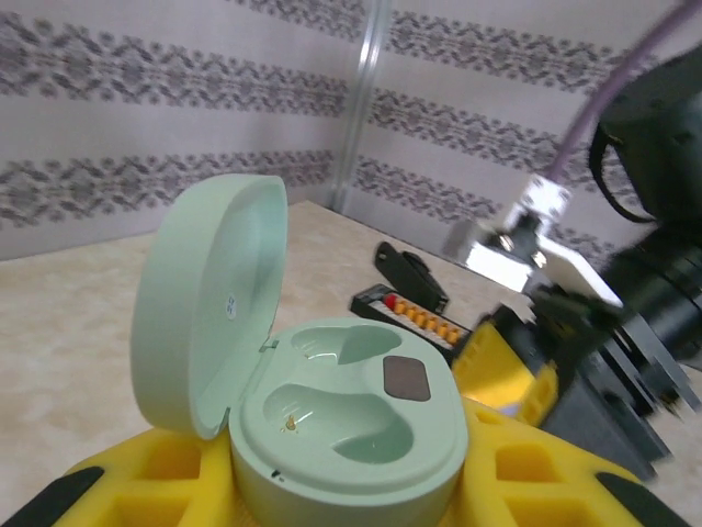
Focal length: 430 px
<question>Let me know the depth of the pale green charging case near <346, 412>. [metres] Digits only.</question>
<answer>0.076</answer>
<question>Looking at this photo, would you say the surface at <53, 165> is nearer to the camera than the surface at <316, 53>?</question>
<answer>Yes</answer>
<question>which one closer to camera, the surface at <136, 92> or the surface at <108, 374>?</question>
<answer>surface at <108, 374></answer>
